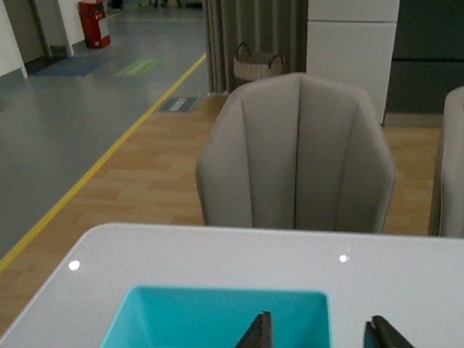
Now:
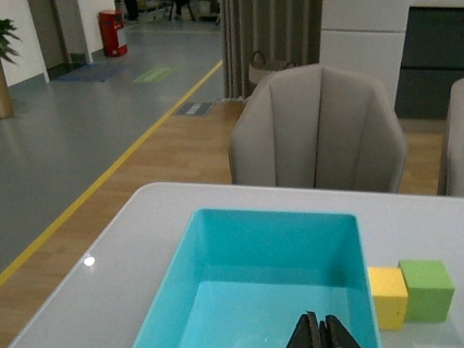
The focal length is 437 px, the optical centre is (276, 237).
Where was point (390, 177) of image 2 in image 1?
[378, 202]
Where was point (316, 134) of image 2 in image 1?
[293, 156]
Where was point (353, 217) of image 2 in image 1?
[323, 295]
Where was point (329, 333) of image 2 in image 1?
on the gripper
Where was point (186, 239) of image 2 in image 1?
[111, 335]
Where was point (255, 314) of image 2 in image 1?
out of view
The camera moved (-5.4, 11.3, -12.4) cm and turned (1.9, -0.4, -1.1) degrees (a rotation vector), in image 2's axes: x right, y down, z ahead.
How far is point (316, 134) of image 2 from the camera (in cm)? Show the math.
Same point in image 1: (293, 156)
Lens distortion: small
With the camera's turn undone = (293, 156) rotated by (-1.9, 0.4, 1.1) degrees = (297, 171)
Shift in y = 171 - 134 = 37 px
Pixels from centre = 171 - 237 = -66 px
Depth = (focal length * move down - pixels from centre * move ahead) / shift = (437 * 11.3 - (-66) * (-12.4)) / 37 = (4938.1 - 818.4) / 37 = 4119.7 / 37 = 111.3 cm
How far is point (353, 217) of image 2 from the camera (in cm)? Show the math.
Same point in image 1: (323, 295)
Lens distortion: small
With the camera's turn undone = (323, 295) rotated by (-1.9, 0.4, 1.1) degrees = (325, 311)
Shift in y = 311 - 217 = 94 px
Pixels from centre = 311 - 237 = 74 px
Depth = (focal length * move down - pixels from centre * move ahead) / shift = (437 * 11.3 - 74 * (-12.4)) / 94 = (4938.1 - (-917.6)) / 94 = 5855.7 / 94 = 62.3 cm
